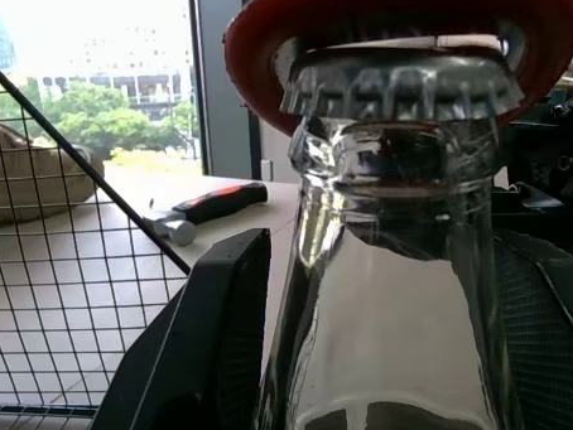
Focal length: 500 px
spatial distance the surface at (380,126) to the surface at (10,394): 11 inches
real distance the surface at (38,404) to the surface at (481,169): 10 inches
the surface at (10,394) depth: 11 inches
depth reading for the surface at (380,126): 3 inches
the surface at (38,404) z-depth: 10 inches
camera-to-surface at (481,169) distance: 3 inches
